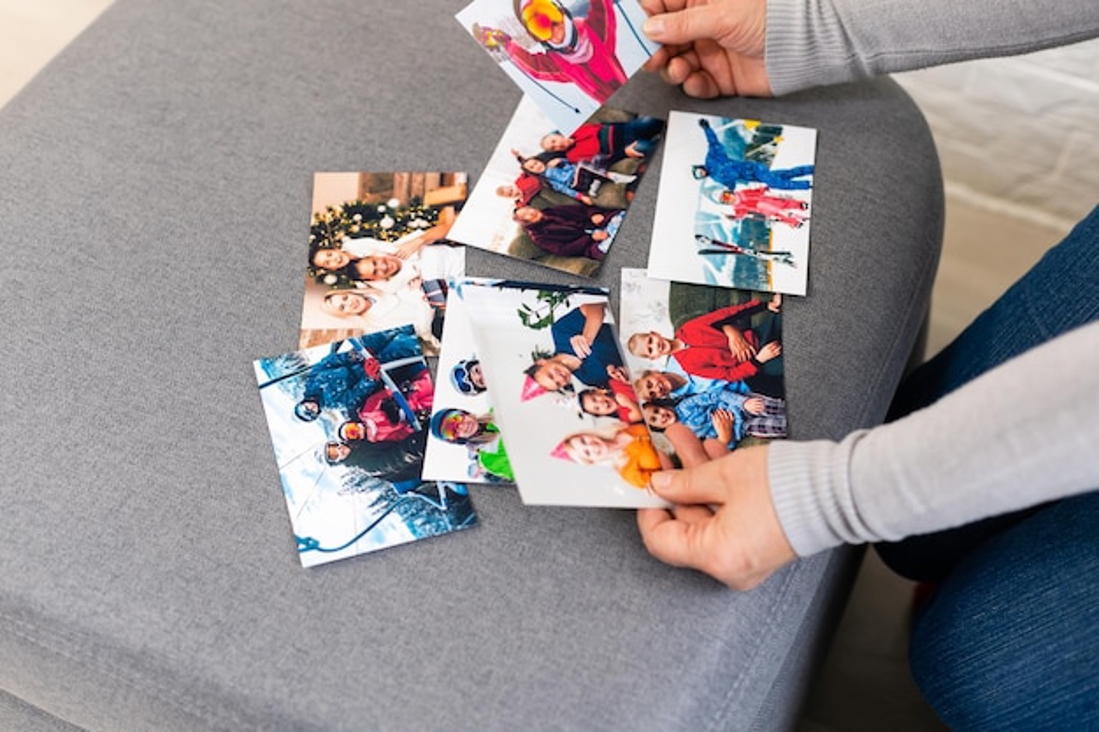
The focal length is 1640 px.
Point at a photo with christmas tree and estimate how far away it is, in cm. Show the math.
Position in the image: (381, 253)
Endpoints: (330, 341), (427, 172)
Apparent size = √((427 - 330)² + (341 - 172)²) = 195 px
Real size ≈ 12.9 cm
Distance from the camera = focal length · real size / apparent size = 1640 · 12.9 / 195 = 108.5 cm
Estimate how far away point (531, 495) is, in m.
0.959
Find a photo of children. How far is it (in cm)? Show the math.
Position in the image: (357, 446)
Endpoints: (329, 344), (383, 546)
Apparent size = √((383 - 329)² + (546 - 344)²) = 209 px
Real size ≈ 12.9 cm
Distance from the camera = focal length · real size / apparent size = 1640 · 12.9 / 209 = 101.2 cm
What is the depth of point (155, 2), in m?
1.219
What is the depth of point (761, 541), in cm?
92.6
